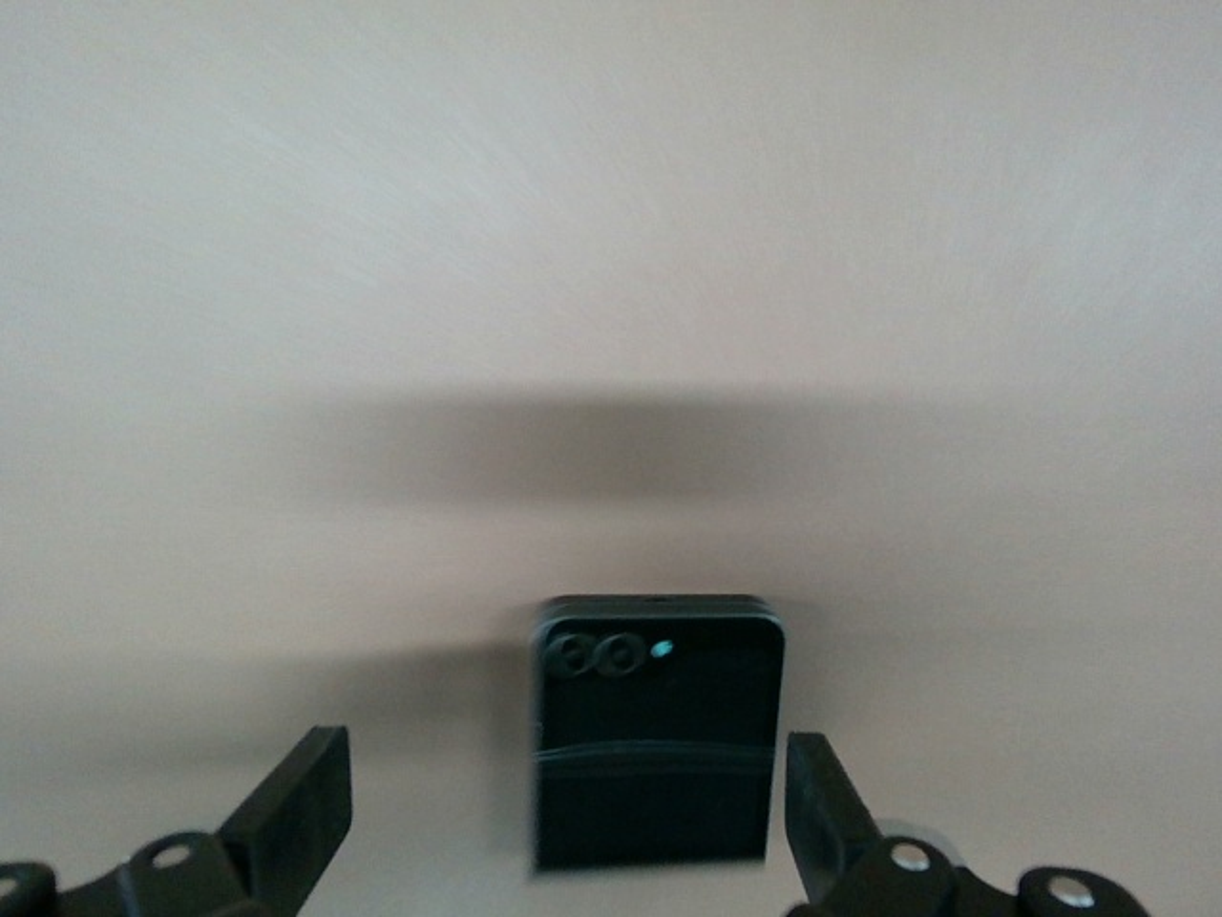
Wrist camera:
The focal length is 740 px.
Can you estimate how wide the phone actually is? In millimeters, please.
70
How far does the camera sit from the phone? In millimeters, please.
208
